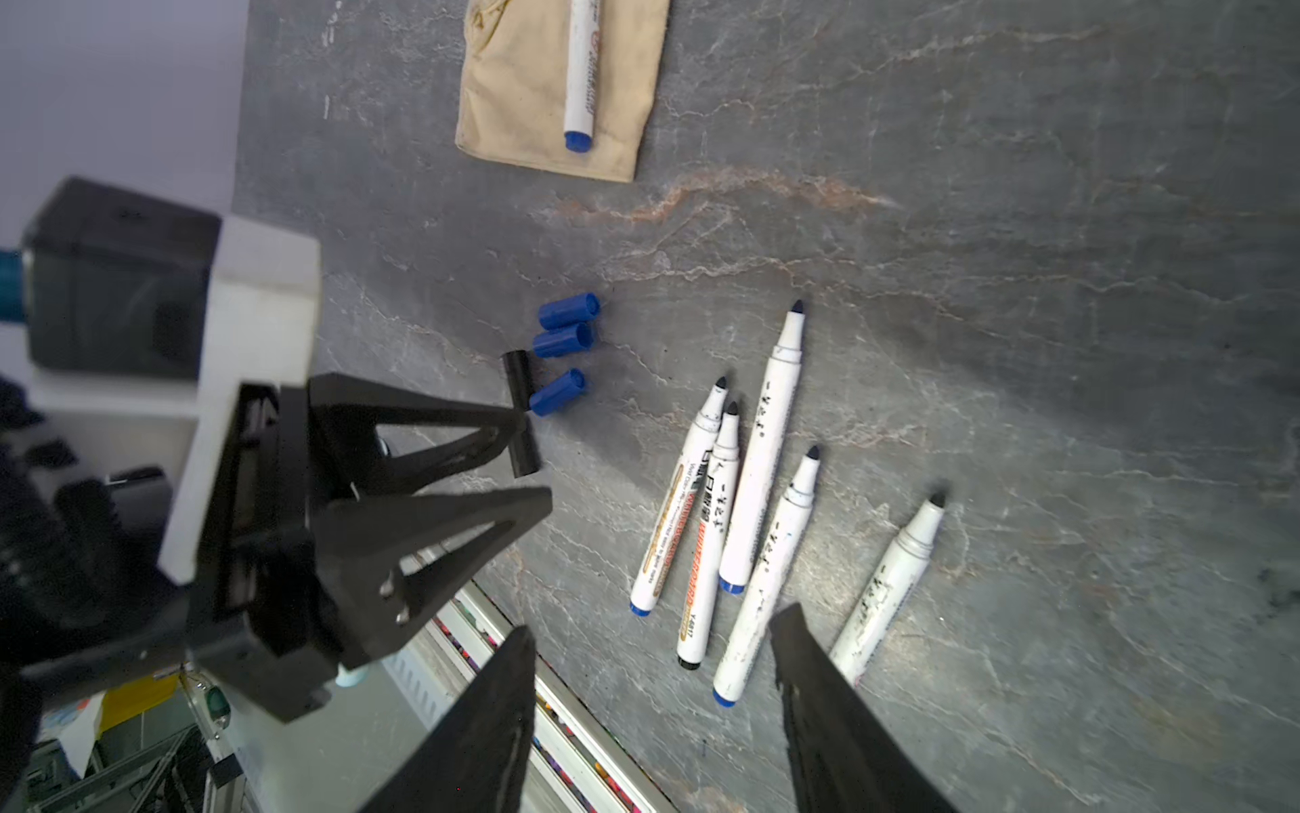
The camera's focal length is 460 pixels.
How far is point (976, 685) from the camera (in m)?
0.174
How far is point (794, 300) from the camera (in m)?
0.196
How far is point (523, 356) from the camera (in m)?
0.273
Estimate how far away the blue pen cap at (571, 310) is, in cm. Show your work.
True size: about 3.6 cm
Endpoints: (538, 318), (599, 304)
Size in the image = sqrt((599 - 538)^2 + (318 - 304)^2) = 63 px
Depth = focal length * true size / size in the image = 460 * 3.6 / 63 = 26.3 cm
